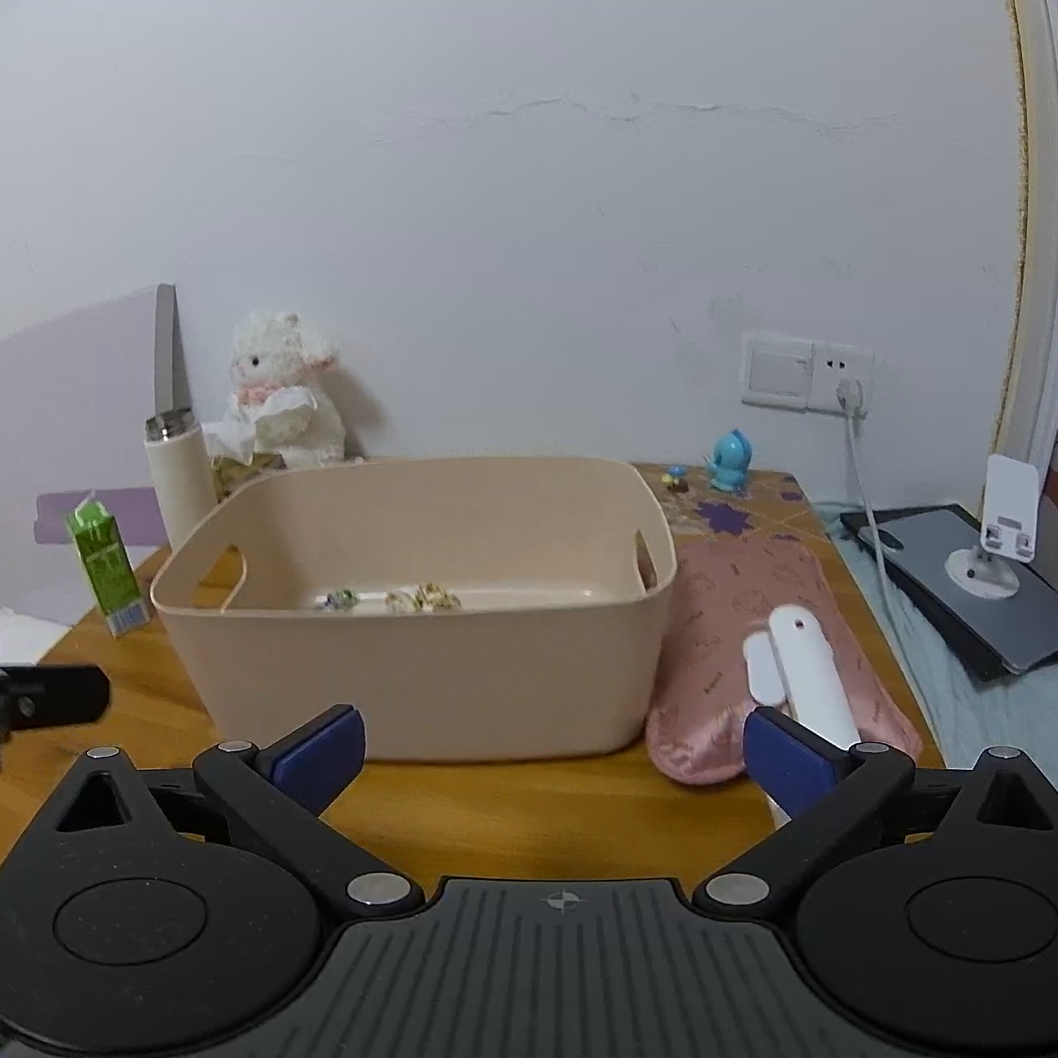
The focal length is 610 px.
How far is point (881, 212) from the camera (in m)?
0.569
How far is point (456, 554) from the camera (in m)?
0.472
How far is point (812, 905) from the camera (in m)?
0.052
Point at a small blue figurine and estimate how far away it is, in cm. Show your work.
Pixel: (730, 461)
Endpoints: (722, 491), (736, 429)
Size in pixels = √((736 − 722)² + (491 − 429)²) = 64 px
True size ≈ 7.4 cm
Distance = focal length × true size ÷ size in pixels = 610 × 7.4 ÷ 64 = 70.5 cm
